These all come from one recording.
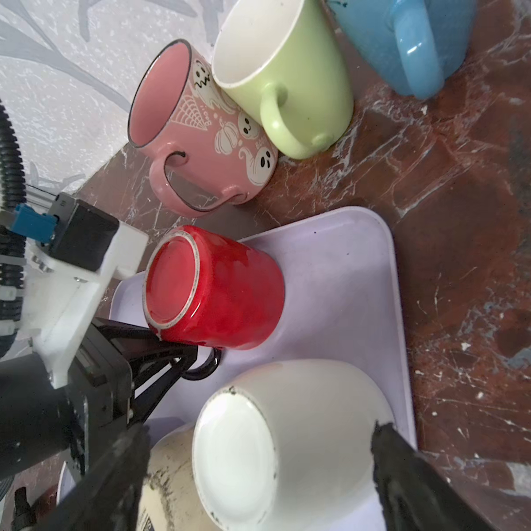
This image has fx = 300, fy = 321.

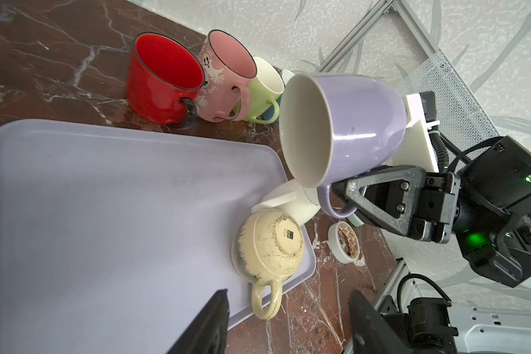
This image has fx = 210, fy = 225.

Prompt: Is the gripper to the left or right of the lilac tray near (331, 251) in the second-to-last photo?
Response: left

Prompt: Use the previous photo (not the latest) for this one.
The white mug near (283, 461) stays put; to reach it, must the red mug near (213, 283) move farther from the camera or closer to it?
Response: closer

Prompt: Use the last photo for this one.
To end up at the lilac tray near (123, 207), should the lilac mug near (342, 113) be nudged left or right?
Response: left

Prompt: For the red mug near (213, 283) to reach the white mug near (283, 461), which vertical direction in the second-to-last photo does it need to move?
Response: down

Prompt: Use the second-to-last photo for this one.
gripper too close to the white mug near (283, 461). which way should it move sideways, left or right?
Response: left

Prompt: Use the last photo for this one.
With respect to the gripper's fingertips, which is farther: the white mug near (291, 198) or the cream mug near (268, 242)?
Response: the white mug

